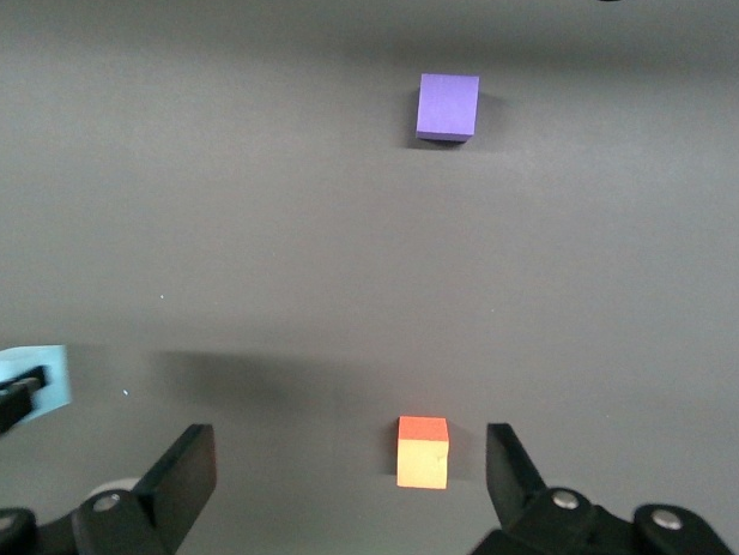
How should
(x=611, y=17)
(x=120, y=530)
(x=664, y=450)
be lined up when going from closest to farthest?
(x=120, y=530) → (x=611, y=17) → (x=664, y=450)

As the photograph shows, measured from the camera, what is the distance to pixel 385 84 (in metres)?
0.55

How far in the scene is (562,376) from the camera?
58.3cm

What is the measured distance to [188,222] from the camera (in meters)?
0.59

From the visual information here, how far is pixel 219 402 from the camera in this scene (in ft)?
2.07

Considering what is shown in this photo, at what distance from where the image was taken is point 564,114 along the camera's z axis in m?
0.53

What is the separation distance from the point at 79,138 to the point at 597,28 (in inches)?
25.21

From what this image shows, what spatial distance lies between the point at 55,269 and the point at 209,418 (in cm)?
28.9

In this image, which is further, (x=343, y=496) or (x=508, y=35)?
(x=343, y=496)

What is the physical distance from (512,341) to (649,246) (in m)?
0.20

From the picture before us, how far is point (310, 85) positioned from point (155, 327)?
1.231 ft

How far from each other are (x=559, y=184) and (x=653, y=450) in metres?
0.36

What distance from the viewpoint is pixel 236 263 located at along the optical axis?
59.8cm

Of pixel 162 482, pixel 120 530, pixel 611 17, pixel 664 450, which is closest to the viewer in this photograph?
pixel 120 530

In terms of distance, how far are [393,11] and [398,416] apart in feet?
1.63

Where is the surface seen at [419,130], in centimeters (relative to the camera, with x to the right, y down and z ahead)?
(5.4, -15.8, 49.7)

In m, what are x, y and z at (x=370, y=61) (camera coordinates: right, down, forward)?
(0.001, -0.254, 0.543)

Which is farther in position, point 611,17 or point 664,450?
point 664,450

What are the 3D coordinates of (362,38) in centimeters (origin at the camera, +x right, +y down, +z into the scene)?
(-0.8, -28.0, 54.0)

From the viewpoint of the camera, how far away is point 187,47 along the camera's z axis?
1.836ft

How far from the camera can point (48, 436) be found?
26.11 inches

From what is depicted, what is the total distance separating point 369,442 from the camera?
24.43 inches

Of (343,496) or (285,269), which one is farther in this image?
(343,496)
